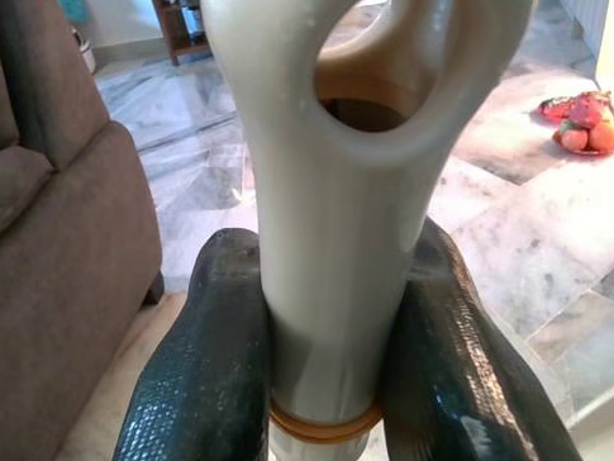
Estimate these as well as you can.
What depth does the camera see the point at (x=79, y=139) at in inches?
35.5 inches.
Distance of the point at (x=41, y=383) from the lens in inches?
31.4 inches.
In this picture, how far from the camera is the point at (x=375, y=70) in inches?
2.8 inches.
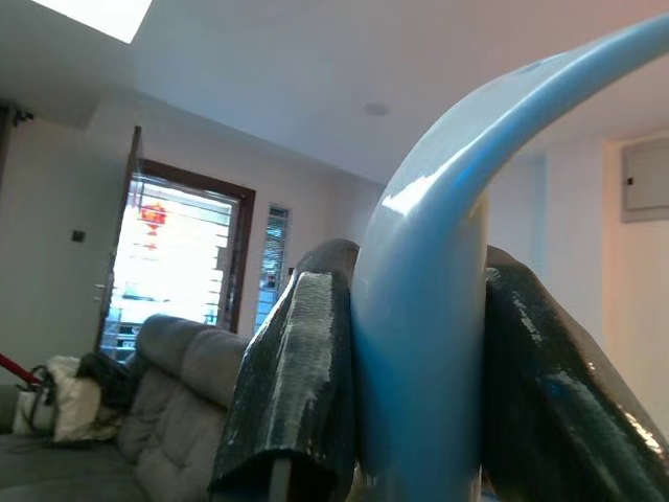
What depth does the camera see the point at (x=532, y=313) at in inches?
2.4 inches.
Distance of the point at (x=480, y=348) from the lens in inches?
2.6 inches.
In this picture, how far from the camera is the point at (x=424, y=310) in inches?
2.4 inches.
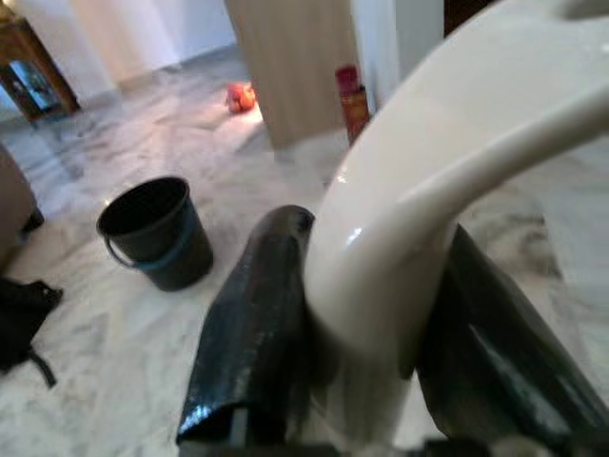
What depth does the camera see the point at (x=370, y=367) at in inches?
2.6 inches.
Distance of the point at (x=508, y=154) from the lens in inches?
2.6 inches.
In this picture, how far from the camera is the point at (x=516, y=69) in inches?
2.6 inches.
